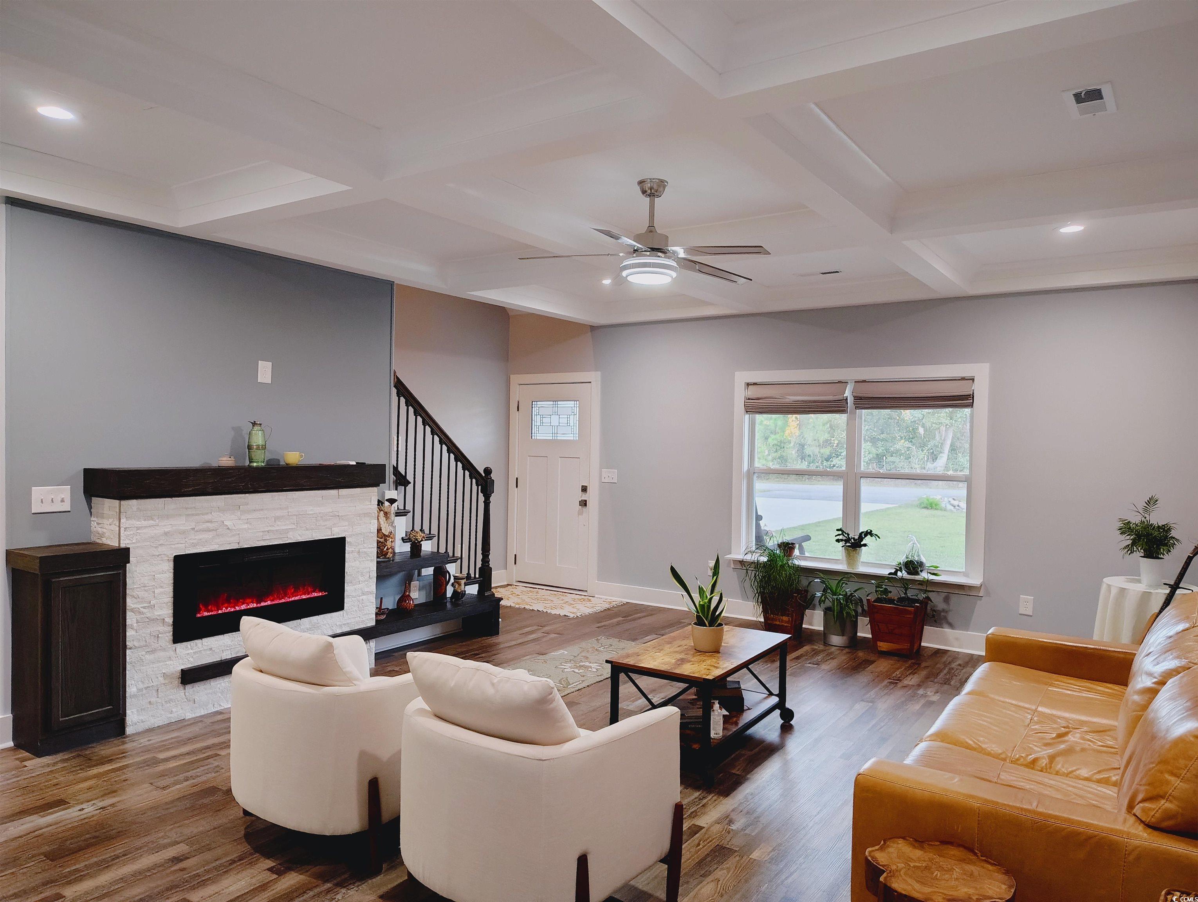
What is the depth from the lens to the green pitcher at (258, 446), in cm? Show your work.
Edge pixels: (256, 420), (256, 466)
Real span across the line of sight ≈ 26.4 cm
Span in the image = 466 - 420 = 46 px
Focal length ≈ 830 px
Depth = focal length · real span / span in the image = 830 · 26.4 / 46 = 476.3 cm
